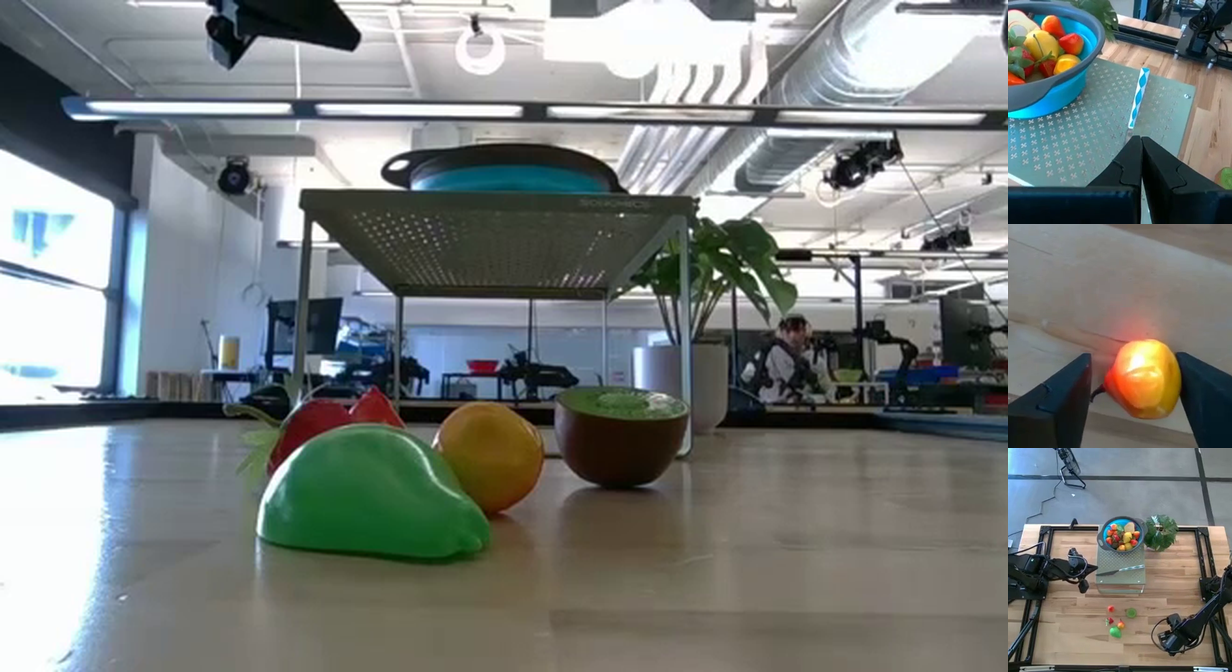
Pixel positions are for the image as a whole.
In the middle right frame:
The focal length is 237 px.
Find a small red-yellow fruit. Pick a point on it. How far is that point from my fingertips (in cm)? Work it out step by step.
Where the fingertips would meet: at (1137, 360), depth: about 10.9 cm
Small red-yellow fruit: at (1143, 377), depth: about 7.9 cm
Forward = object depth - fingertip depth = 7.9 - 10.9 = -3.0 cm
Right of the fingertips: about -0.1 cm
Down from the fingertips: about 0.0 cm
Total distance = sqrt(forward^2 + right^2 + down^2) = sqrt((-3.0)^2 + (-0.1)^2 + 0.0^2) = 3.0 cm
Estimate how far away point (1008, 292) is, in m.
0.09
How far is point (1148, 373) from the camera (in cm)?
7.9
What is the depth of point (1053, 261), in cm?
9.0
